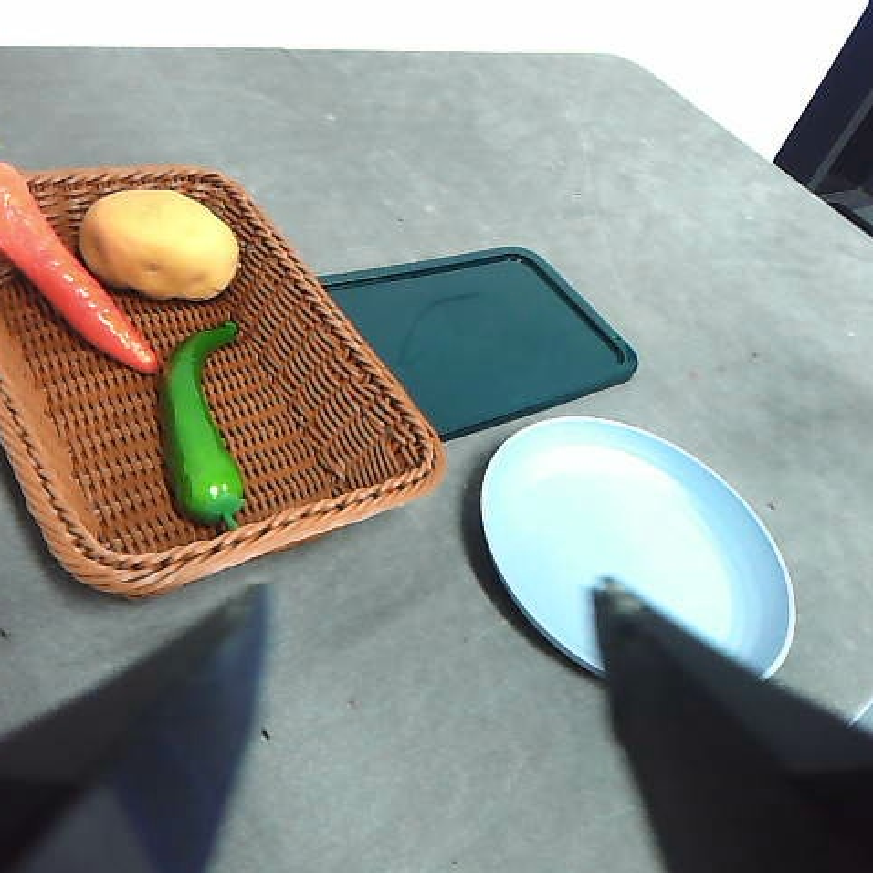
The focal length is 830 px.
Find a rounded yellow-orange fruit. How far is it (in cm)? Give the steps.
Position in the image: (154, 241)
Opposite edges: (79, 244), (238, 244)
Span in the image = 238 - 79 = 159 px
Actual span ≈ 9.0 cm
Depth = focal length * actual span / span in the image = 830 * 9.0 / 159 = 47.0 cm
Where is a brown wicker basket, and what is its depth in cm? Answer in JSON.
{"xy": [333, 446], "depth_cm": 47.4}
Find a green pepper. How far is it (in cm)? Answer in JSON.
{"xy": [207, 483], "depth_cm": 39.9}
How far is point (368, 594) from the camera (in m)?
0.44
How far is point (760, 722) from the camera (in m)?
0.09
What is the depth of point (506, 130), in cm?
88.8
